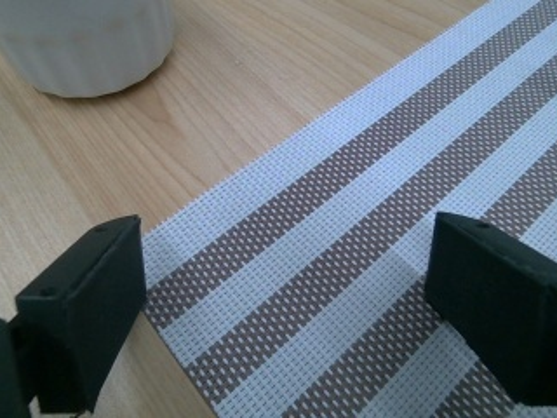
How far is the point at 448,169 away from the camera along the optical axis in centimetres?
12.9

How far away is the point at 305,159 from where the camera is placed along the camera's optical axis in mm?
128

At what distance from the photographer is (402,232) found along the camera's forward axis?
116 millimetres

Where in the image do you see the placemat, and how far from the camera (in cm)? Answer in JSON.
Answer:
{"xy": [409, 147], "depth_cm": 13.3}

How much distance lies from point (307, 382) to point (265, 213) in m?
0.049

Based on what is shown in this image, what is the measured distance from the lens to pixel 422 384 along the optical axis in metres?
0.096

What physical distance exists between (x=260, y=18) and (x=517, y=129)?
112 millimetres

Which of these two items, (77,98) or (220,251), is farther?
(77,98)

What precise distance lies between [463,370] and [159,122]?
0.120 metres

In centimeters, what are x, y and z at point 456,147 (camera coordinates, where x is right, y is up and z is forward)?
(6.1, 2.1, 13.4)

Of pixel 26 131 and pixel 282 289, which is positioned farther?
pixel 26 131

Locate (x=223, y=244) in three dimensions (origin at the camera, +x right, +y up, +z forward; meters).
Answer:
(-0.016, -0.011, 0.111)

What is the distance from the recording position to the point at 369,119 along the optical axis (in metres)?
0.138

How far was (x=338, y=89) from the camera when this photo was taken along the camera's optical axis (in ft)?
0.476

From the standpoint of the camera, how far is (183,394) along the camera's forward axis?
0.091m

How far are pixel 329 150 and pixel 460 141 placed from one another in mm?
46

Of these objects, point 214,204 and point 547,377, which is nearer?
point 547,377

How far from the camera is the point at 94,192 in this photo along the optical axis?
0.118 meters
